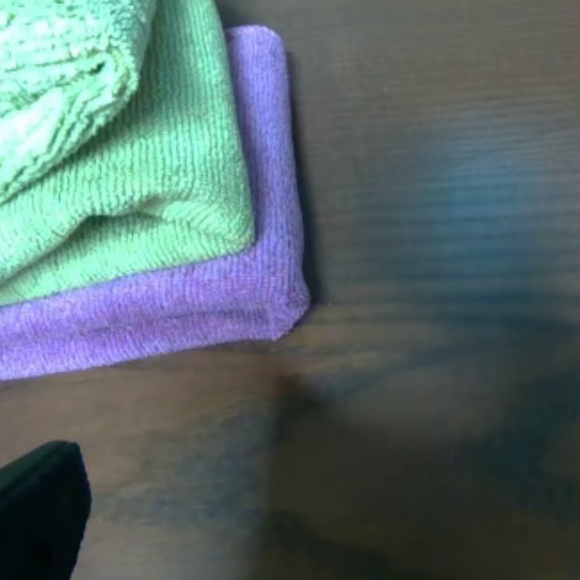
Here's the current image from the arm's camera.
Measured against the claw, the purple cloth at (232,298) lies left.
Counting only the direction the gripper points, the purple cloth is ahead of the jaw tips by 0.076 m.
